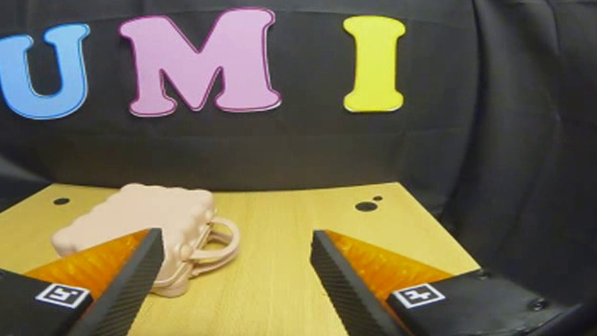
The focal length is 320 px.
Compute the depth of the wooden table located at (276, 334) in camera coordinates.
Roughly 15.5 inches from the viewpoint.
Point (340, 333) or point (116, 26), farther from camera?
Point (116, 26) is the farther one.
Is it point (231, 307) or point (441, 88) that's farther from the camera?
Point (441, 88), by depth.
